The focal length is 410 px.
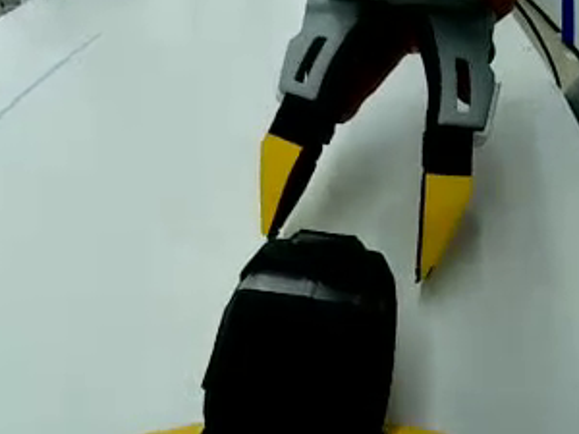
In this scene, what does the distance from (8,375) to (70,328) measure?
1.81 inches

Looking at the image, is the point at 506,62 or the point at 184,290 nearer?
the point at 184,290

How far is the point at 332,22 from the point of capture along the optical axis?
18.2cm

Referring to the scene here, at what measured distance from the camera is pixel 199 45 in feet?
1.399

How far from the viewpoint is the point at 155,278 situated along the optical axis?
206 millimetres

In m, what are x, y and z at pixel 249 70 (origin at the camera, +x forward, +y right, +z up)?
(0.366, -0.038, 0.138)

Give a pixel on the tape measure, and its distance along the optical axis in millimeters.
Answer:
[300, 359], 83 millimeters

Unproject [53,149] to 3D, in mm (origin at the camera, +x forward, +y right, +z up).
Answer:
(303, -201, 60)

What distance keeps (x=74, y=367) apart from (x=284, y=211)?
5.20 inches

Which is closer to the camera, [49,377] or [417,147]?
[49,377]

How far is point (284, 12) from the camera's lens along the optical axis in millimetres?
491

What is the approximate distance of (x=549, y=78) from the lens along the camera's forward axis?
1.167 feet

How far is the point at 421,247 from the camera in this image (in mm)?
178

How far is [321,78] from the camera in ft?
0.604

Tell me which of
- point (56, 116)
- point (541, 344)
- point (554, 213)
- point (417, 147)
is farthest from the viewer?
point (56, 116)

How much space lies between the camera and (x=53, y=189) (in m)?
0.265

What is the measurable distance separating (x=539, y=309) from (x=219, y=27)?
45.5 centimetres
